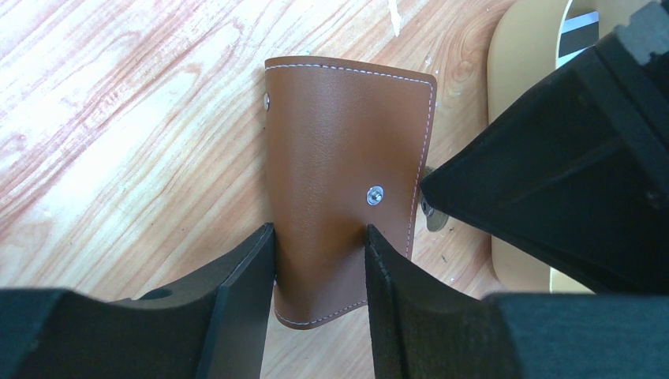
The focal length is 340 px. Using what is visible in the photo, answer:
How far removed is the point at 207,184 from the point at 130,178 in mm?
28

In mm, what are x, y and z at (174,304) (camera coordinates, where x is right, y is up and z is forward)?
(-29, -22, 63)

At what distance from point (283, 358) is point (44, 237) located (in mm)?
115

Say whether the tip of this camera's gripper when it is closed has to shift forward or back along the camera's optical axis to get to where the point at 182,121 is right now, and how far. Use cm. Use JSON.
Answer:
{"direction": "back", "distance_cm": 1.9}

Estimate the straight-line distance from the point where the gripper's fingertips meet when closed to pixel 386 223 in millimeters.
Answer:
31

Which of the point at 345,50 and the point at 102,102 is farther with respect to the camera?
the point at 345,50

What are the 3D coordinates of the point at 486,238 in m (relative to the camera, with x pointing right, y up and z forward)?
(0.100, -0.033, 0.219)

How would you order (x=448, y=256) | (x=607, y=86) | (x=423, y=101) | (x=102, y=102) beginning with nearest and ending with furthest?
(x=607, y=86) < (x=102, y=102) < (x=423, y=101) < (x=448, y=256)

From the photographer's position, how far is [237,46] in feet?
0.439

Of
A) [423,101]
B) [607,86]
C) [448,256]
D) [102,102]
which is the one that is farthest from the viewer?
[448,256]

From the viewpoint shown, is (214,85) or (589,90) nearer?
(589,90)

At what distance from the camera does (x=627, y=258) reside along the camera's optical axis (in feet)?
0.301

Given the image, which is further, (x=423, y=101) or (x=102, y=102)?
(x=423, y=101)

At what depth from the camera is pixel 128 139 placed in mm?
124

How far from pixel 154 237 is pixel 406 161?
0.109 metres

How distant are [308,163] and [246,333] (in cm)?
6.3

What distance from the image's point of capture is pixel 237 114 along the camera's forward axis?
0.139 m

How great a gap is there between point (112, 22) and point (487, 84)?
0.177 metres

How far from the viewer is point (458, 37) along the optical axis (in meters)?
0.179

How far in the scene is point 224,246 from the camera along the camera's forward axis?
0.146m

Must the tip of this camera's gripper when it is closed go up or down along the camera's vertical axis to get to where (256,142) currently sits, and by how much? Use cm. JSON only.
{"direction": "up", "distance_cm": 3.9}

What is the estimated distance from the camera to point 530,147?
0.108 m

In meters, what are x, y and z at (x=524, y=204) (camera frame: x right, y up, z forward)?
(0.065, -0.006, 0.113)

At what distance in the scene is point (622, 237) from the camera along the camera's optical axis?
0.092 meters

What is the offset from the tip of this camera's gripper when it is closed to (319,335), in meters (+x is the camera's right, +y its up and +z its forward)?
(-0.001, -0.057, 0.027)

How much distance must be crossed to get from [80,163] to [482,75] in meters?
0.197

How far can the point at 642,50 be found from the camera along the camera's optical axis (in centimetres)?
7.5
